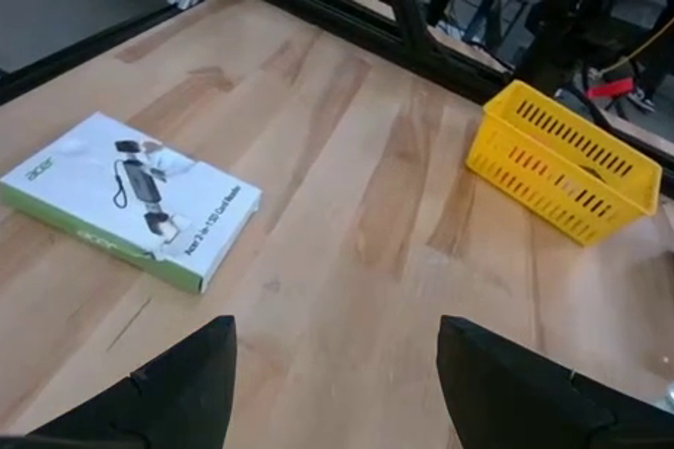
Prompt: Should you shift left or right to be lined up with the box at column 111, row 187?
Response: left

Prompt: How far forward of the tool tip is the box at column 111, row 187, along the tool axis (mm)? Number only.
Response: 154

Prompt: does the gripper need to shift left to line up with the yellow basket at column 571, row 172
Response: no

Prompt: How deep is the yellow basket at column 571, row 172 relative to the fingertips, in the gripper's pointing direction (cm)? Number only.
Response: 27

